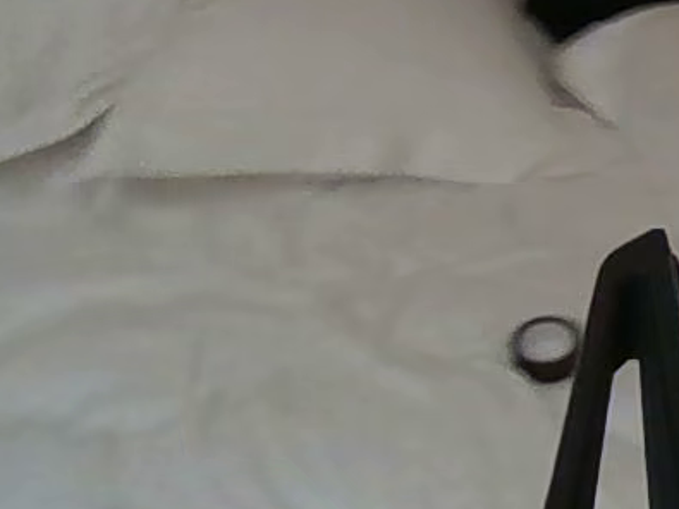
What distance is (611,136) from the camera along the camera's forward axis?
1.074m

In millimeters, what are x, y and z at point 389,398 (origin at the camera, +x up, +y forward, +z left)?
(-101, 800, -36)

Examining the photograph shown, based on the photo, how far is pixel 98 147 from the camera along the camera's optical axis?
104.0cm

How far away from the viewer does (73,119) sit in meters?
1.148

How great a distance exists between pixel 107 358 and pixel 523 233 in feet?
1.132

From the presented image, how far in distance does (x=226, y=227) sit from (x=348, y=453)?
0.316 metres

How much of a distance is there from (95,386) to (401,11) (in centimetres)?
45.3

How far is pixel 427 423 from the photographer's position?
0.772 meters

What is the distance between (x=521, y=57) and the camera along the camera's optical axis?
110.1cm

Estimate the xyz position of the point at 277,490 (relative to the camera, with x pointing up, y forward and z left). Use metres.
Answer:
(-0.152, 0.739, 0.037)

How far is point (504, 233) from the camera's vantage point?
3.176 ft

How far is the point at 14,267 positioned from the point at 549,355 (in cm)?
46.1

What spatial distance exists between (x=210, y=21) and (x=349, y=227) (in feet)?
0.761

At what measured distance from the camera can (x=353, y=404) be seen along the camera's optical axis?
2.619 feet

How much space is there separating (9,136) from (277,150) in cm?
26.5

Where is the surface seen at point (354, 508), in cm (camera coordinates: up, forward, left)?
(-16.0, 71.6, -1.1)

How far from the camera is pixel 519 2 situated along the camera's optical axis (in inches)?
49.53

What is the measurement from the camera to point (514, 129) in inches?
41.49
